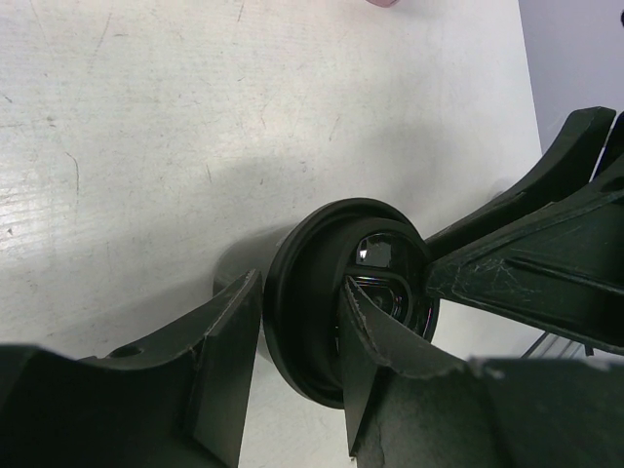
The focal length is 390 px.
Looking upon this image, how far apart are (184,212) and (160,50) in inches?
3.47

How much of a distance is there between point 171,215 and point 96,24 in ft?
0.328

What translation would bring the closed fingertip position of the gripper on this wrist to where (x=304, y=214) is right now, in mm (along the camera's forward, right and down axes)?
(112, 1, -34)

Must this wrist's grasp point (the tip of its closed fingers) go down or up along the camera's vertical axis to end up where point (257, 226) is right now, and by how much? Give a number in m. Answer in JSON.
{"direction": "up", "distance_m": 0.024}

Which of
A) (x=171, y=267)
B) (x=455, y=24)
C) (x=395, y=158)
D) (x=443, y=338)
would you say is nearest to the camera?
(x=171, y=267)

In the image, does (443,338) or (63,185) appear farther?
(443,338)

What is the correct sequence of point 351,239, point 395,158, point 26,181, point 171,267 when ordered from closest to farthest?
point 351,239
point 26,181
point 171,267
point 395,158

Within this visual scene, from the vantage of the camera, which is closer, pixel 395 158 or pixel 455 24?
pixel 395 158

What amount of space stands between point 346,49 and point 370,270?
0.206 m

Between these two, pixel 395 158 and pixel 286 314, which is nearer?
pixel 286 314

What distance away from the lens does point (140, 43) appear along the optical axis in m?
0.199

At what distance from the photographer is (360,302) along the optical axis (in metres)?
0.110

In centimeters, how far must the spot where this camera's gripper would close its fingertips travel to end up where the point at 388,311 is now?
4.2

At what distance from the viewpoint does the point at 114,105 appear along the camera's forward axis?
0.627 feet

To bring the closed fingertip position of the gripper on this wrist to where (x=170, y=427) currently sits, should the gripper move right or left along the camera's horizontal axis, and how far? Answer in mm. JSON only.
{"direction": "left", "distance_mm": 17}

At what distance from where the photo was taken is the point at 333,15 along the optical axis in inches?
11.10

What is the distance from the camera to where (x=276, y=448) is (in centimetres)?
24.3

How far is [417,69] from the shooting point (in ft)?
1.117

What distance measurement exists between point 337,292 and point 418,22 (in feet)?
1.021

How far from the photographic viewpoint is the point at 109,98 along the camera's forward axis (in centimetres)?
19.0

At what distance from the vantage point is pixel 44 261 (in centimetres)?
17.2

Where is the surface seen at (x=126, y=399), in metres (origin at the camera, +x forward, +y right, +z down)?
(0.048, -0.023, 0.020)

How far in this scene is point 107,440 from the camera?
0.047m

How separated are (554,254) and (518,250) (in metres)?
0.014

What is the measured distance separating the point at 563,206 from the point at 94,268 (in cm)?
20.7

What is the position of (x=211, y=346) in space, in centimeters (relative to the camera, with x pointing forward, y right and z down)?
(8.0, -2.1, 2.3)

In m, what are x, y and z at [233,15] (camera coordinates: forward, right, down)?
(0.233, -0.047, -0.137)
